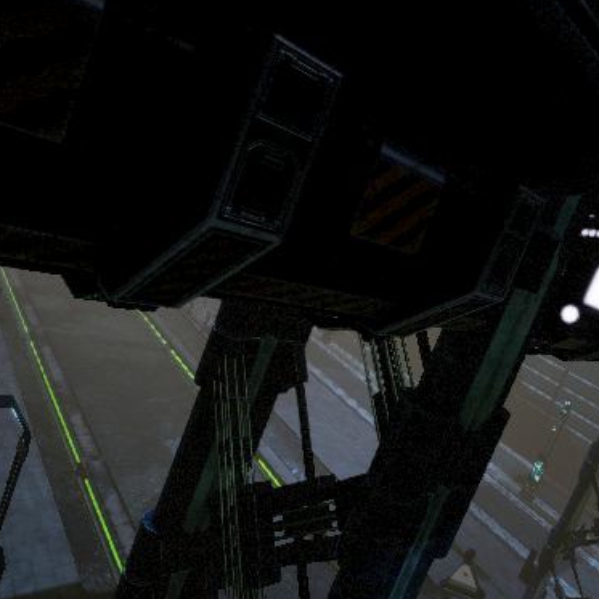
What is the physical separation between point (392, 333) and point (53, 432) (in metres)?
20.2

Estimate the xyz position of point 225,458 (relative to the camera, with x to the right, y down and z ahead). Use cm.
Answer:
(-66, 151, 522)

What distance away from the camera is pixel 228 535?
5.17m

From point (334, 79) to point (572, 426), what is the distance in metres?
31.3

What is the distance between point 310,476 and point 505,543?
18974 millimetres

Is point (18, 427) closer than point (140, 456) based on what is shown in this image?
Yes

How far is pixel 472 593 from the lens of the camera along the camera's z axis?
55.3 ft

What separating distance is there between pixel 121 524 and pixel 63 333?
574 inches

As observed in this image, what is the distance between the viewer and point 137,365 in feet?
90.0

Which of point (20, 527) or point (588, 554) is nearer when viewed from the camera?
point (20, 527)

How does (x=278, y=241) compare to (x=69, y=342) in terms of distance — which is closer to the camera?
(x=278, y=241)

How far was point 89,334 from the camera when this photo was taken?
94.9 feet

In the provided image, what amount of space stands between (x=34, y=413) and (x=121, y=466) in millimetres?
3799

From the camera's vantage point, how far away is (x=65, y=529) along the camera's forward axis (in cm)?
1551

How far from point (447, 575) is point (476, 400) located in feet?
53.1

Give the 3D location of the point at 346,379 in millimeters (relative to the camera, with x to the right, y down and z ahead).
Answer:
(3100, 4894, 32120)

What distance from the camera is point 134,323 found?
32.4 m

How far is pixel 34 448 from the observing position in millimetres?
17502

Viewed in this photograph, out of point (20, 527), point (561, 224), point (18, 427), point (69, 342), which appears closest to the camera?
point (561, 224)

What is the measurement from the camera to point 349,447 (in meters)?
24.0

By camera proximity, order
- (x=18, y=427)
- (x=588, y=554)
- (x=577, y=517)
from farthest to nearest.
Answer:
(x=588, y=554)
(x=18, y=427)
(x=577, y=517)

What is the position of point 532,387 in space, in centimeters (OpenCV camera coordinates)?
(1417, 532, 2966)

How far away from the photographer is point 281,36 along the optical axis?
131cm
